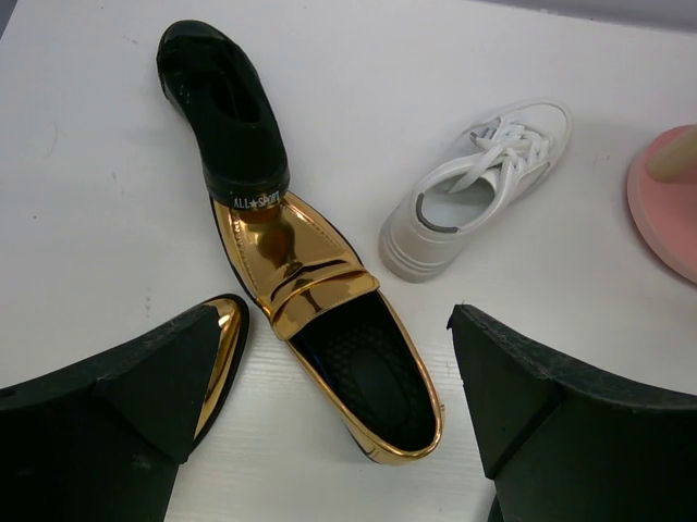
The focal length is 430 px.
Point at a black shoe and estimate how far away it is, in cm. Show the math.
Location: (209, 78)
Opposite edges: (193, 127), (264, 95)
Apparent size = sqrt((264 - 193)**2 + (127 - 95)**2) = 78 px
Actual size ~ 6.0 cm
Distance = focal length * actual size / apparent size = 430 * 6.0 / 78 = 33.1 cm
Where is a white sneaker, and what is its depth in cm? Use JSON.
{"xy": [506, 152], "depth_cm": 34.5}
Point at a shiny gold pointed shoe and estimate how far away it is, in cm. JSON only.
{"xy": [322, 303], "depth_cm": 29.5}
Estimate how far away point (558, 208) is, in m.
0.43
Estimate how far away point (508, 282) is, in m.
0.40
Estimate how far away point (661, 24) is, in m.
0.51
